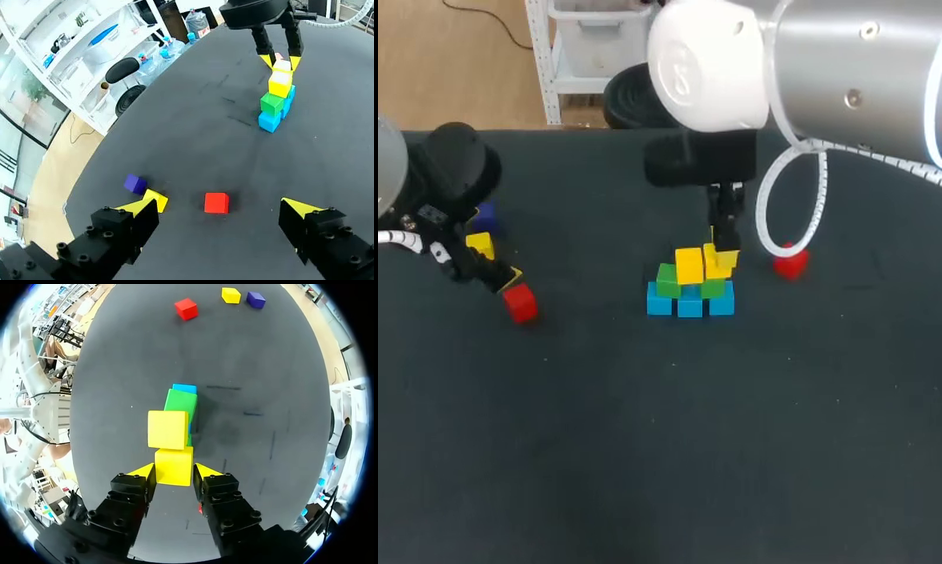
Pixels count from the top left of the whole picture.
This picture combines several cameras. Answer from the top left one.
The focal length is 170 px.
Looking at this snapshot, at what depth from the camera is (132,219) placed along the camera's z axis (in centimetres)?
7.9

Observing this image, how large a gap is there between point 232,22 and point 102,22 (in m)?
1.870

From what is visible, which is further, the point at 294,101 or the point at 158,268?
the point at 294,101

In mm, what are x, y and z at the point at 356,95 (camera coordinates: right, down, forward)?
(373, -104, 222)

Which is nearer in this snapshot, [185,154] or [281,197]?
[281,197]

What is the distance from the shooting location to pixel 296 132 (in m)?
0.255

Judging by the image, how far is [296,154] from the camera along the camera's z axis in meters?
0.238

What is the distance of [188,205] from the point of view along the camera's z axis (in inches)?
10.82

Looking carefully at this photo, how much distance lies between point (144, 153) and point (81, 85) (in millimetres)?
1232

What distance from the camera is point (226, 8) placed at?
0.455 feet

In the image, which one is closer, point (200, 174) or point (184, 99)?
point (200, 174)

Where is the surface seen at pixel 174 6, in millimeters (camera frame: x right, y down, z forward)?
(-215, -1492, 1458)

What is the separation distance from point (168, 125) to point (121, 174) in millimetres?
158

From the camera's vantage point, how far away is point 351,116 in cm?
21.4

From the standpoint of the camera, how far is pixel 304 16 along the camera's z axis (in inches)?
5.18

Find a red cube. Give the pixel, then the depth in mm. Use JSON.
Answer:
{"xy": [216, 202], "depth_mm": 231}

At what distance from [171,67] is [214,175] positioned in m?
0.370

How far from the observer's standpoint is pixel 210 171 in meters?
0.288
